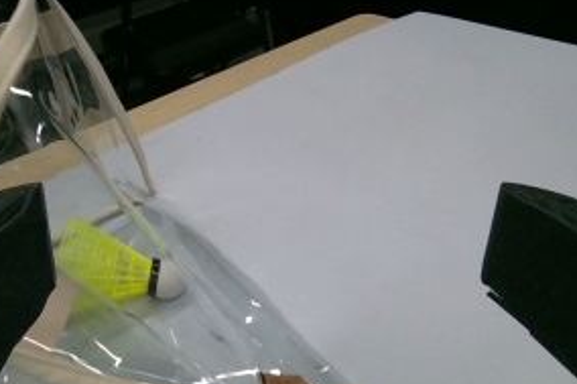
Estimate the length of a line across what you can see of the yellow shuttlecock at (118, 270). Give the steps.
Actual size ≈ 3.6 cm
Opposite edges: (106, 297), (129, 247)
Size in the image = √((129 − 106)² + (297 − 247)²) = 55 px
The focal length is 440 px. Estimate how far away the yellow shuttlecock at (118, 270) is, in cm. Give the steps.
Distance from the camera = focal length × actual size ÷ size in the image = 440 × 3.6 ÷ 55 = 28.8 cm
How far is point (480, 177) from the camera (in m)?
0.361
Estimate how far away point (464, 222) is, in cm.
32.6
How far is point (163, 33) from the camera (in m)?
1.268
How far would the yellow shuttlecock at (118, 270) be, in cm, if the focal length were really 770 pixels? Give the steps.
Distance from the camera = focal length × actual size ÷ size in the image = 770 × 3.6 ÷ 55 = 50.4 cm
